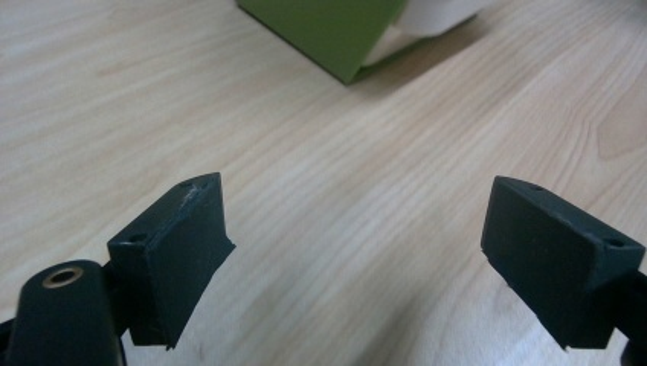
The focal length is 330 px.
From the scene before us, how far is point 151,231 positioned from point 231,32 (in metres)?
0.19

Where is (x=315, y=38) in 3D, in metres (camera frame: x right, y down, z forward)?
(-0.005, -0.083, 0.191)

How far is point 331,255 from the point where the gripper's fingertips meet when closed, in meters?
0.03

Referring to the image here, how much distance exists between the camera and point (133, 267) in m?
0.06

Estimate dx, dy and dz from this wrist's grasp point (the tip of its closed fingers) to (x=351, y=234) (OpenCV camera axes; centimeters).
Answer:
(0.2, 1.3, 2.3)

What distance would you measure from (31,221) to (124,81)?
9.0 cm

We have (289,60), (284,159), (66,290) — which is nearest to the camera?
(66,290)

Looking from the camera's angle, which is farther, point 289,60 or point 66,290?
point 289,60

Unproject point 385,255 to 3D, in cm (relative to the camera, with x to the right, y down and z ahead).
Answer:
(2.4, 2.9, 13.1)

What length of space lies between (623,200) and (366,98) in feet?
0.43

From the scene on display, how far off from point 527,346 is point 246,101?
16.5 cm

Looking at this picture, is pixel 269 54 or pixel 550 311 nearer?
pixel 550 311

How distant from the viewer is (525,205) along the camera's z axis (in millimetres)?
72

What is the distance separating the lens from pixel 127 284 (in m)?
0.07

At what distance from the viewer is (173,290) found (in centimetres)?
7.1

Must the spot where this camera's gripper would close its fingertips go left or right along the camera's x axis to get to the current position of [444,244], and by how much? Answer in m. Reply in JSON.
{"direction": "right", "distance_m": 0.040}

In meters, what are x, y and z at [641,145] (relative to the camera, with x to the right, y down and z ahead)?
(0.166, -0.020, 0.172)

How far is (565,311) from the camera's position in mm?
66

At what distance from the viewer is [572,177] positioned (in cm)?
15.8

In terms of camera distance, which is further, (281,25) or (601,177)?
(281,25)

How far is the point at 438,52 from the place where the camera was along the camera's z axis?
215 mm

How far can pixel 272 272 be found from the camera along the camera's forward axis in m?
0.12

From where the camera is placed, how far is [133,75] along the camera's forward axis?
18.9 cm

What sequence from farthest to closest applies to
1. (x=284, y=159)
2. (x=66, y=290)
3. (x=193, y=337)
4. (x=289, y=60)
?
(x=289, y=60) → (x=284, y=159) → (x=193, y=337) → (x=66, y=290)

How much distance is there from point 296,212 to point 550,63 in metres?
0.20

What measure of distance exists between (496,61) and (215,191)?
0.663 feet

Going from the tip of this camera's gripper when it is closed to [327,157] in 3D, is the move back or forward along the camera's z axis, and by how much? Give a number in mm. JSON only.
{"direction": "forward", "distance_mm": 46}
